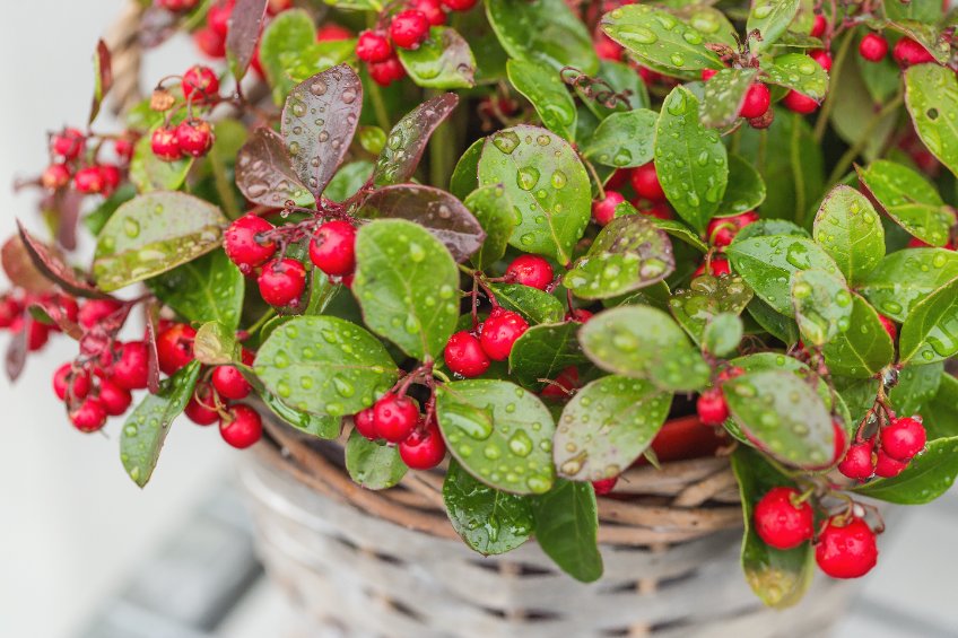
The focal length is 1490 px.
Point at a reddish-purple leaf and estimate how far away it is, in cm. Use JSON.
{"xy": [322, 124], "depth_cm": 26.1}
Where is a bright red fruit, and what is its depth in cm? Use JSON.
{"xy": [783, 518], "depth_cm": 26.8}
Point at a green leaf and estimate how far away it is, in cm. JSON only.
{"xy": [761, 557], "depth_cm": 27.9}
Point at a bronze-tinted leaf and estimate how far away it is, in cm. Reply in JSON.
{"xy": [429, 215], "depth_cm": 25.0}
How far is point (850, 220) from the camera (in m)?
0.27
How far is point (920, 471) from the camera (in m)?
0.27
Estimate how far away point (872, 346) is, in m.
0.26
